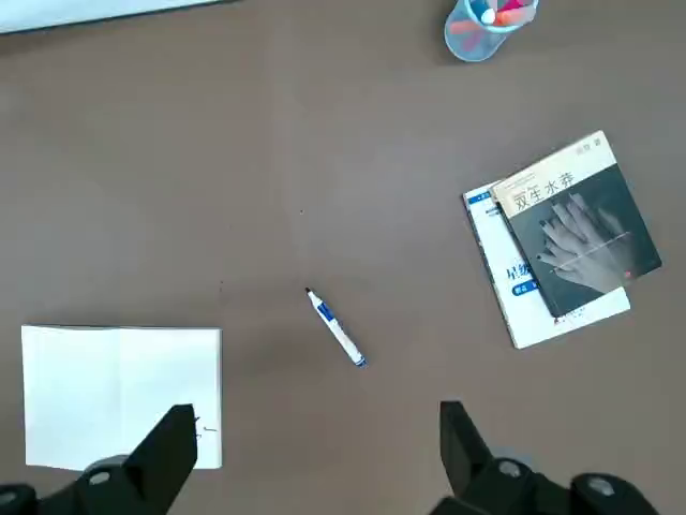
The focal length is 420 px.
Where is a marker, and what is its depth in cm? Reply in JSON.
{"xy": [323, 310], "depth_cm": 58.9}
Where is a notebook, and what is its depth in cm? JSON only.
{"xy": [101, 385], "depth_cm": 60.3}
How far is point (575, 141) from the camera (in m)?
0.591
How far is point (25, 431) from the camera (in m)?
0.615
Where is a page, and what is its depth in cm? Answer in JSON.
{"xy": [169, 365], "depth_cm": 60.0}
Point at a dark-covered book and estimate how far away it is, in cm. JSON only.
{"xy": [570, 209], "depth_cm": 57.1}
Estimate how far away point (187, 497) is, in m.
0.623
